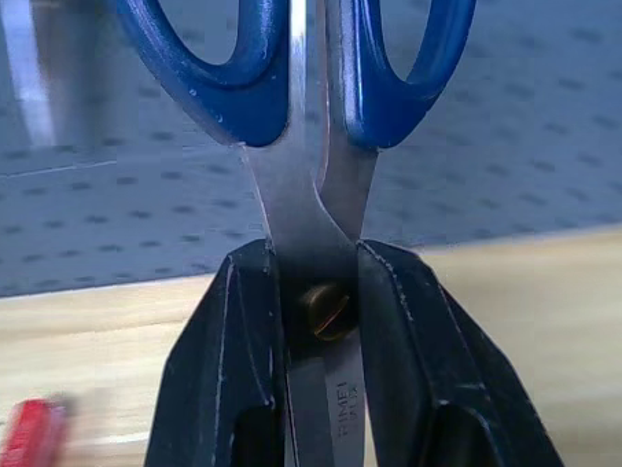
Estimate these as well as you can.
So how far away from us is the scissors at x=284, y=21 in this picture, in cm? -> 9.0
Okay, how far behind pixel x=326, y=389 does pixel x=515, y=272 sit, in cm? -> 21.9
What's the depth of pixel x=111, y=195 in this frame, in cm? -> 28.4
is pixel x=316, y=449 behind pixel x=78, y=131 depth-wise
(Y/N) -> N.
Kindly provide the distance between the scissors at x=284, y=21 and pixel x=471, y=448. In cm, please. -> 6.9
